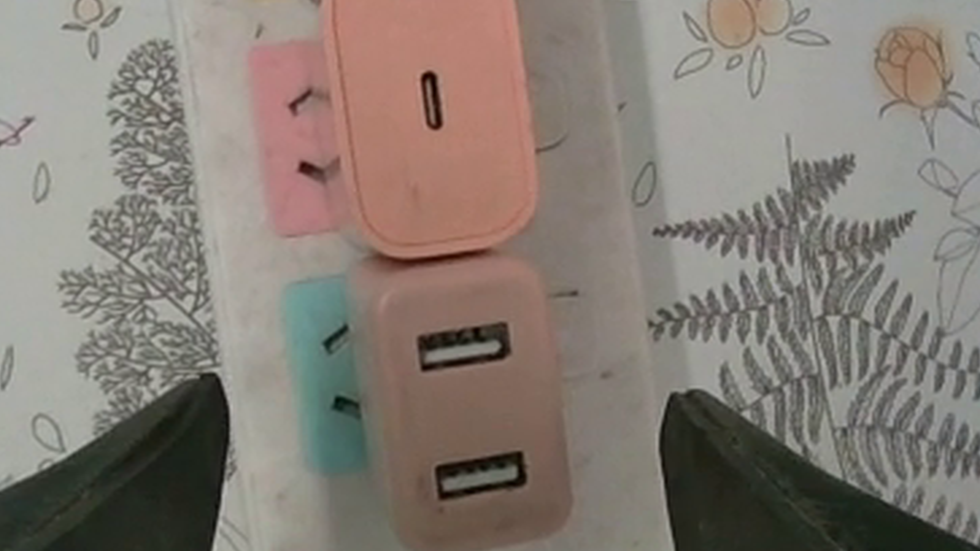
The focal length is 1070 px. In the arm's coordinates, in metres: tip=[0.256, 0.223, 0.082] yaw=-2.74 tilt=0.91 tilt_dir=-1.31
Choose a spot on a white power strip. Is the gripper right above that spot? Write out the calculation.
White power strip: pixel (611, 252)
Spot straight below the gripper: (441, 410)
Offset right in the image: about 0.037 m
Offset up in the image: about 0.024 m
Image right, in the arm's axes = (cos(yaw), sin(yaw)) = (cos(-2.74), sin(-2.74)) = (-0.920, -0.391)
Image up, in the arm's axes = (-sin(yaw), cos(yaw)) = (0.391, -0.920)
Move = offset right * image right + offset up * image up = 0.037 * (-0.920, -0.391) + 0.024 * (0.391, -0.920) = (-0.025, -0.037) m
New position = tip + move = (0.256, 0.223) + (-0.025, -0.037) = (0.231, 0.186) m
Length of the move = sqrt((-0.025)^2 + (-0.037)^2) = 0.045 m
Lined up (within 0.02 m)? 0.045 >= 0.02, so no
